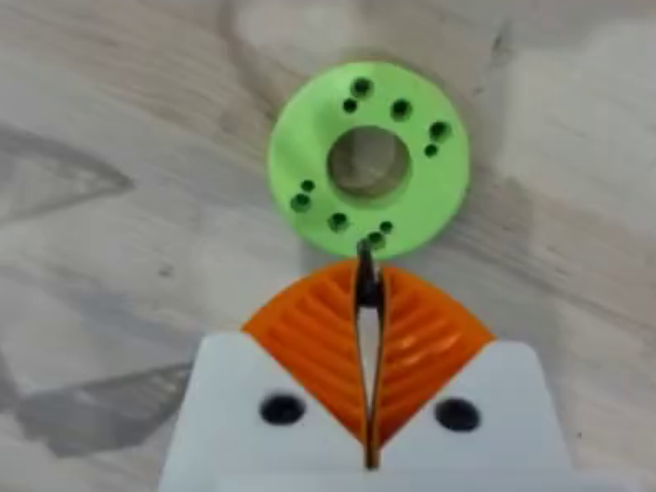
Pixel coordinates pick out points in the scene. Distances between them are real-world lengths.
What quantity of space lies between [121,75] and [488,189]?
17.6 centimetres

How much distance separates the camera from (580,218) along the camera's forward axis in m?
0.288

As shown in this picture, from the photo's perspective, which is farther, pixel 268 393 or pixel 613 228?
pixel 613 228

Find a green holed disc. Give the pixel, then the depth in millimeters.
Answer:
[369,160], 281 millimeters

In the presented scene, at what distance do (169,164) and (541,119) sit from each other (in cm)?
17.4

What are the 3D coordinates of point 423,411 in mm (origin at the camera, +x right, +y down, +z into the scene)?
(18, 31, 114)

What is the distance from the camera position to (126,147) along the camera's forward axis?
28.7 centimetres

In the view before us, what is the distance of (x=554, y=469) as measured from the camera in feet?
0.337

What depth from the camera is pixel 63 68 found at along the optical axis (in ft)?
0.899

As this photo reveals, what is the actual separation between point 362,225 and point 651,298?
155mm

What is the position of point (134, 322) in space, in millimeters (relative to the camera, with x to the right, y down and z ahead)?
(-102, 40, 323)

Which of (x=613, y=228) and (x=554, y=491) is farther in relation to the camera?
(x=613, y=228)

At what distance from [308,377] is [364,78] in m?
0.158

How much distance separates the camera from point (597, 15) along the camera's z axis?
252 millimetres

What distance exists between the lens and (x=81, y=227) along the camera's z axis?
0.998 feet

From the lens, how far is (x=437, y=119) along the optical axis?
0.835 ft

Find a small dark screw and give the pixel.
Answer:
(369, 261)

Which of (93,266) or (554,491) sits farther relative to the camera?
(93,266)

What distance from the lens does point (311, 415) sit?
0.114m
